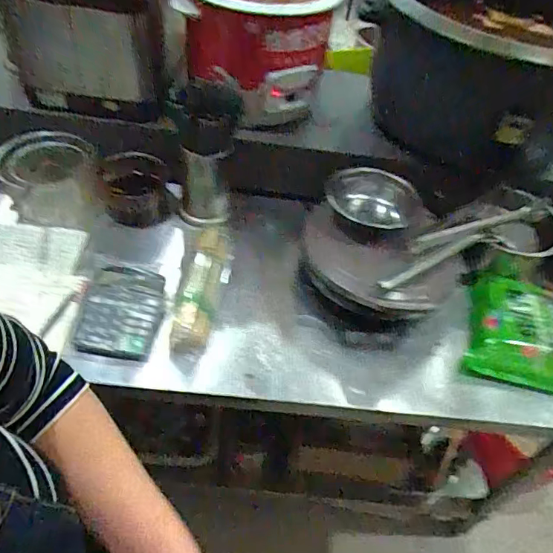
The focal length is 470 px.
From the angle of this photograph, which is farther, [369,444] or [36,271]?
[369,444]

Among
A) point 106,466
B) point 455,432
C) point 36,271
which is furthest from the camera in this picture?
point 455,432

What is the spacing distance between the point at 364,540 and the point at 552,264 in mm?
843

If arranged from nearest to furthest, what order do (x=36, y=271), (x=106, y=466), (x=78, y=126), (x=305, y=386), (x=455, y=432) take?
(x=106, y=466)
(x=305, y=386)
(x=36, y=271)
(x=78, y=126)
(x=455, y=432)

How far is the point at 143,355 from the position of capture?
714 mm

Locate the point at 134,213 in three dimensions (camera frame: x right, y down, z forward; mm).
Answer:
(-278, -123, 930)

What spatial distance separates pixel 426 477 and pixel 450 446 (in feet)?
0.33

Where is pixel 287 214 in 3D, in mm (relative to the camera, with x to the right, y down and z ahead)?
(21, -121, 926)

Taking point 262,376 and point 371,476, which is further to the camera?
point 371,476

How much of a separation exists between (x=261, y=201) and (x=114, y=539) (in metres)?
0.69

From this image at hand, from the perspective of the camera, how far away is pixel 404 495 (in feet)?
3.74

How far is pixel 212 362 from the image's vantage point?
2.404ft

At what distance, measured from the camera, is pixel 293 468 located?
1113 millimetres

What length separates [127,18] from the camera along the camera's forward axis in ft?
2.32

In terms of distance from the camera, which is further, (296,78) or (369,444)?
(369,444)

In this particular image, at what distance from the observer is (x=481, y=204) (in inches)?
36.08

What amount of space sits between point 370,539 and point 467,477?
1.038 ft

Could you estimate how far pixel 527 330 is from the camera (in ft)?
2.56

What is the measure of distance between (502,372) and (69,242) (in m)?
0.77

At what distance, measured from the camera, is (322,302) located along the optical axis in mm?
807

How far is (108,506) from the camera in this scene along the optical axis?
0.37 meters

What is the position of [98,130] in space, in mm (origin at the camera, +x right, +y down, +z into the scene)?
(-336, -276, 894)

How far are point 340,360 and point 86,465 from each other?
0.45 meters
